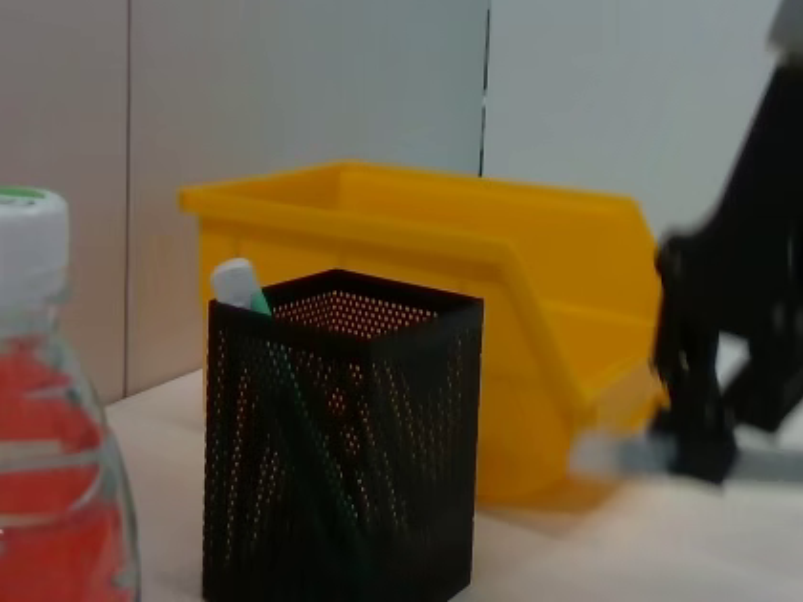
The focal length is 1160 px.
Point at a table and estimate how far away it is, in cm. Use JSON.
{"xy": [792, 545], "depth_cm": 48.1}
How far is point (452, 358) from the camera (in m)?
0.407
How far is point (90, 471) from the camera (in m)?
0.221
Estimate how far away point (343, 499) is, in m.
0.377
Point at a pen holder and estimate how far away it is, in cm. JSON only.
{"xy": [341, 440], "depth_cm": 37.5}
